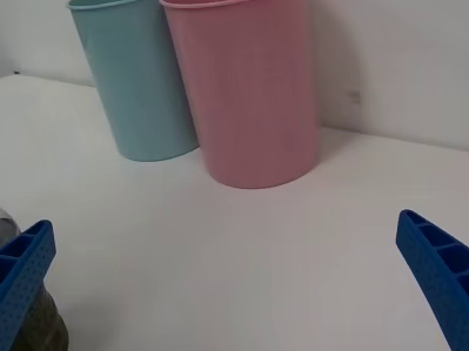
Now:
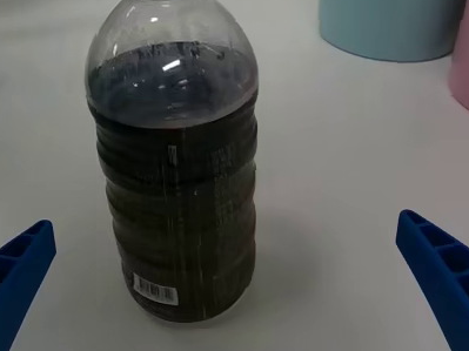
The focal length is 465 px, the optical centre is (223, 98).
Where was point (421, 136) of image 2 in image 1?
[183, 211]
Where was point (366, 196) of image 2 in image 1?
[144, 267]
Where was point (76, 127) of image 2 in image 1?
out of view
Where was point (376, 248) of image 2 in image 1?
[149, 299]
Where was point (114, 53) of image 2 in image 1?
out of view
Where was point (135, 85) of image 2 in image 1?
out of view
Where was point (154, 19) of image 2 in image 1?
out of view
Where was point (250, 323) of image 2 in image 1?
out of view
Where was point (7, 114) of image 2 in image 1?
out of view
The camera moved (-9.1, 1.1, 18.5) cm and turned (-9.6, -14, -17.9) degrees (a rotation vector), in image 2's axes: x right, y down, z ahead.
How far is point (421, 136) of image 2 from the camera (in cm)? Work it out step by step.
Match in image 1: (183, 211)
Lens distortion: small
Without the rotation = (183, 211) rotated by (9.6, 14, 17.9) degrees = (275, 132)
Parallax in x = 275 - 421 = -146 px
Pixels from centre = 275 - 223 = 52 px
Depth = (focal length · move right - pixels from centre · move ahead) / parallax = (465 · (-9.1) - 52 · 18.5) / (-146) = (-4231.5 - 962) / (-146) = -5193.5 / (-146) = 35.6 cm
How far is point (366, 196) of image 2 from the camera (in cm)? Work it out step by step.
Match in image 1: (144, 267)
Lens distortion: small
Without the rotation = (144, 267) rotated by (9.6, 14, 17.9) degrees = (224, 168)
Parallax in x = 224 - 366 = -142 px
Pixels from centre = 224 - 223 = 1 px
Depth = (focal length · move right - pixels from centre · move ahead) / parallax = (465 · (-9.1) - 1 · 18.5) / (-142) = (-4231.5 - 18.5) / (-142) = -4250 / (-142) = 29.9 cm
